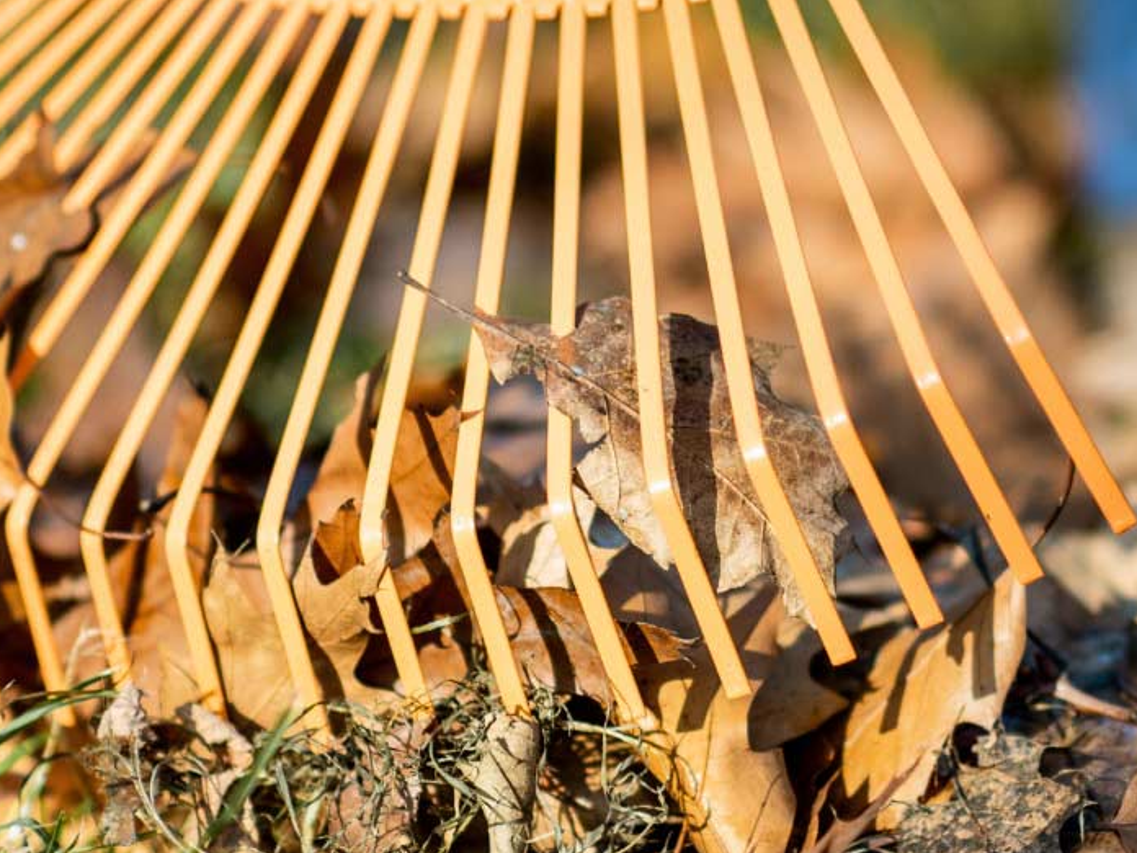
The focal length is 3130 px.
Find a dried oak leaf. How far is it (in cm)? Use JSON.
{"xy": [693, 442], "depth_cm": 78.8}
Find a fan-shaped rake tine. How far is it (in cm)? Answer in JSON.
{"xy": [441, 172], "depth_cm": 82.5}
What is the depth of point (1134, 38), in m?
1.28
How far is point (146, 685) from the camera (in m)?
0.83
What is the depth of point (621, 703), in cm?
79.1
